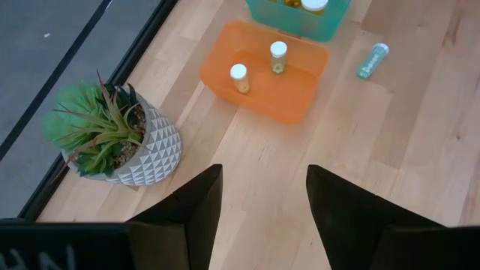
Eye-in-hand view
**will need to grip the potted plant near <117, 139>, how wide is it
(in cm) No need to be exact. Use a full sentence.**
The real width of the potted plant near <117, 139> is roughly 12 cm.

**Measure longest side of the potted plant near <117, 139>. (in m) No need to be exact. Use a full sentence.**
Measured along its longest side, the potted plant near <117, 139> is about 0.19 m.

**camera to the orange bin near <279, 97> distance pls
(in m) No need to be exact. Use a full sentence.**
The distance from the camera to the orange bin near <279, 97> is 0.44 m.

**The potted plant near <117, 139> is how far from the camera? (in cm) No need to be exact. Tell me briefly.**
The depth of the potted plant near <117, 139> is 29 cm.

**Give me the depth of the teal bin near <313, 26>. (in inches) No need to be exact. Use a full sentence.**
The distance from the camera to the teal bin near <313, 26> is 17 in.

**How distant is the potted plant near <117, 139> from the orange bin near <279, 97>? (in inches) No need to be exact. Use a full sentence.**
The direct distance between the orange bin near <279, 97> and the potted plant near <117, 139> works out to 11 in.

